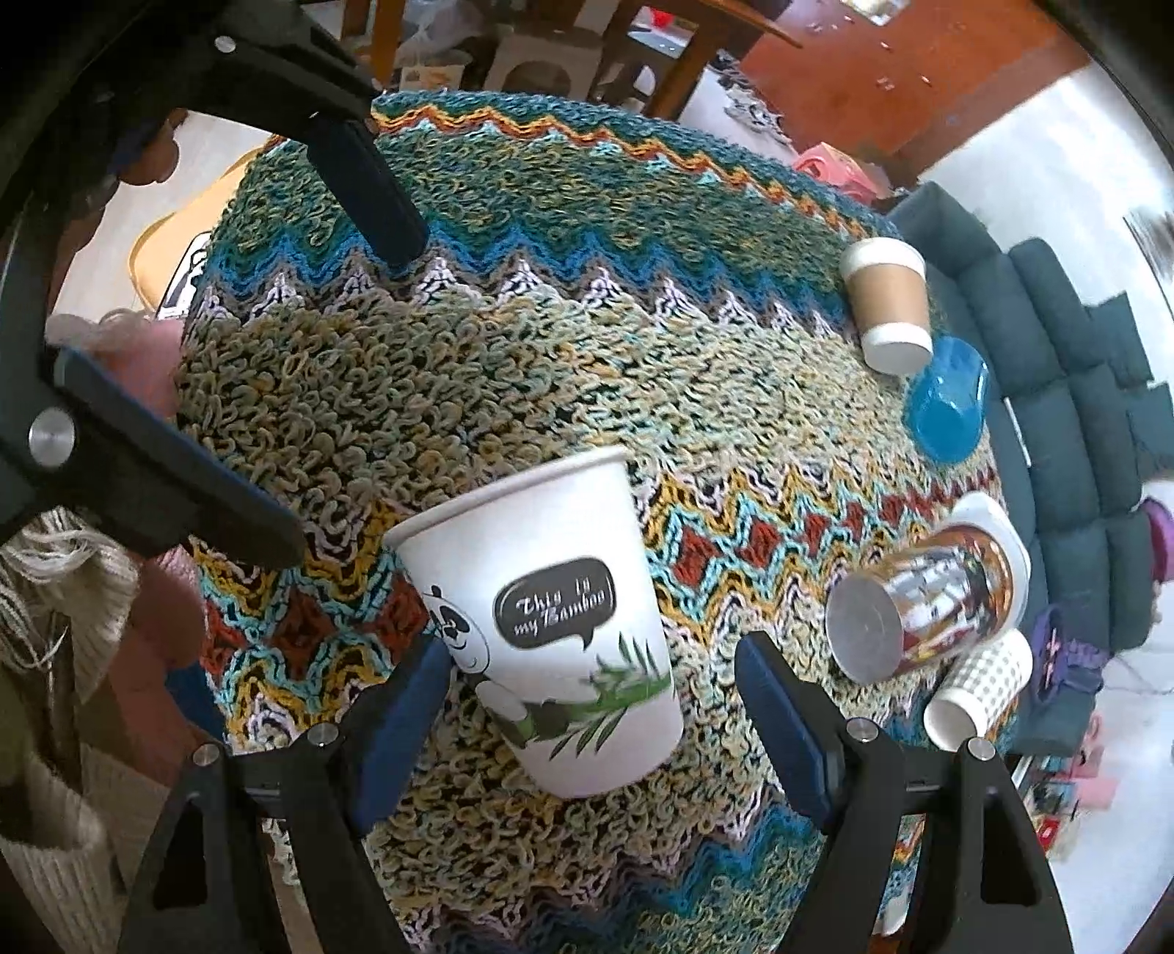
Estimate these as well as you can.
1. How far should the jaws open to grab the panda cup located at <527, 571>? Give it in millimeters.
About 52 millimeters, judging by the image.
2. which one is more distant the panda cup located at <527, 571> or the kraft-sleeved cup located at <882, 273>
Probably the kraft-sleeved cup.
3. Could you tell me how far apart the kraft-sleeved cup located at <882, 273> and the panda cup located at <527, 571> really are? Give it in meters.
Looks like 0.305 meters.
